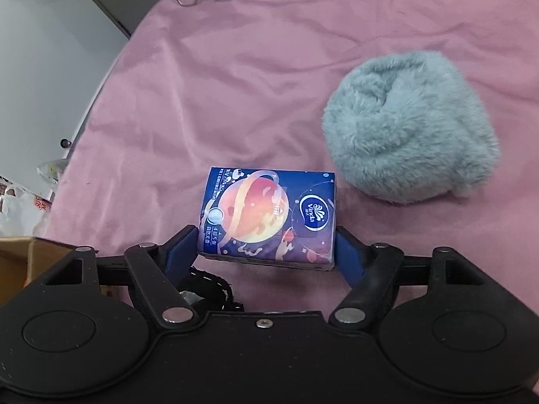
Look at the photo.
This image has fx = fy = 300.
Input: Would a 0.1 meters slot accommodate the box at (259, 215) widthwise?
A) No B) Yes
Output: B
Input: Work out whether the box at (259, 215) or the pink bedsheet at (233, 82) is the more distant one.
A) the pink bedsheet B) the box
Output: A
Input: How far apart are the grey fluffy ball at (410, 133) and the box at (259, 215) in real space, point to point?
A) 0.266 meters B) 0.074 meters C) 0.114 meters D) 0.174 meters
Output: B
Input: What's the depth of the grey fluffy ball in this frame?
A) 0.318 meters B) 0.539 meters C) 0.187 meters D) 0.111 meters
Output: D
